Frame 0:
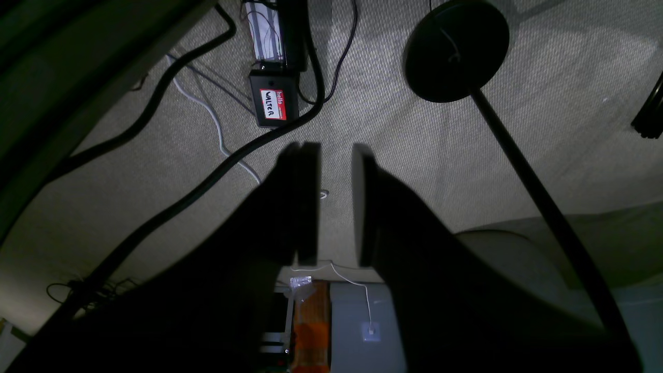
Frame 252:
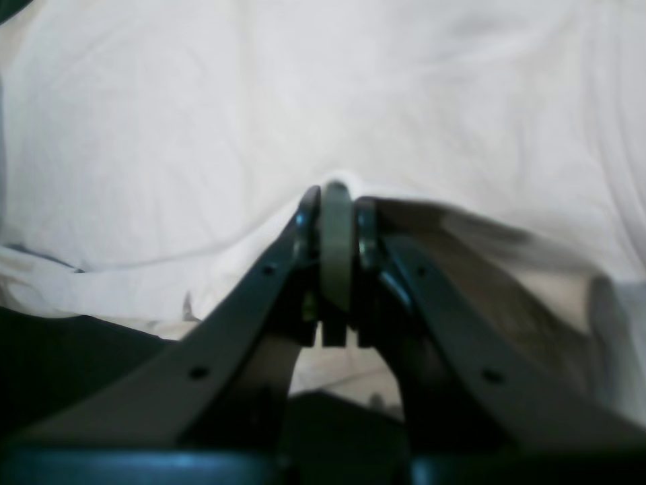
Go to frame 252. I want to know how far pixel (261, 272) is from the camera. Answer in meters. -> About 0.085 metres
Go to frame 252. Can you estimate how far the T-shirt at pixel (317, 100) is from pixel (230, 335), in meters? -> About 0.172 metres
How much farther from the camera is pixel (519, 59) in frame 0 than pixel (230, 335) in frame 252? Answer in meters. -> 0.342 metres
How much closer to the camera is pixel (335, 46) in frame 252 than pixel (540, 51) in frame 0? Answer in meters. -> 0.198 metres
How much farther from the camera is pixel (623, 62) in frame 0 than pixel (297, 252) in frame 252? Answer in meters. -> 0.318 metres
